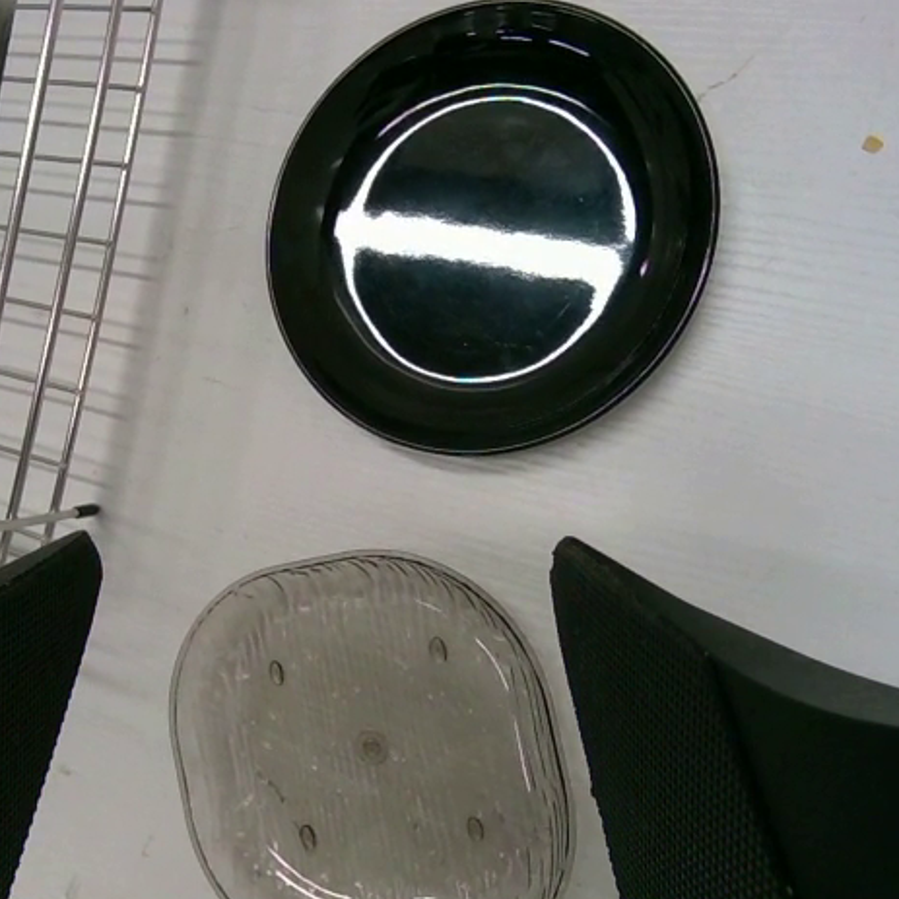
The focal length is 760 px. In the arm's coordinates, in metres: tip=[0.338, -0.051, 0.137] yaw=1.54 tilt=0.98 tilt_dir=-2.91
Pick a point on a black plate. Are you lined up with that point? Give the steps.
Black plate: at (492, 226)
Spot straight below the gripper: (469, 531)
Gap right in the picture ~ 0.011 m
Gap up in the picture ~ 0.103 m
Picture right, in the arm's axes = (cos(yaw), sin(yaw)) = (cos(1.54), sin(1.54)) = (0.031, 1.000)
Picture up, in the arm's axes = (-sin(yaw), cos(yaw)) = (-1.000, 0.031)
Move = gap right * picture right + gap up * picture up = 0.011 * (0.031, 1.000) + 0.103 * (-1.000, 0.031) = (-0.103, 0.014) m
New position = tip + move = (0.338, -0.051) + (-0.103, 0.014) = (0.235, -0.037) m
Length of the move = sqrt((-0.103)**2 + 0.014**2) = 0.104 m
Lined up (within 0.02 m)? 0.104 >= 0.02, so no
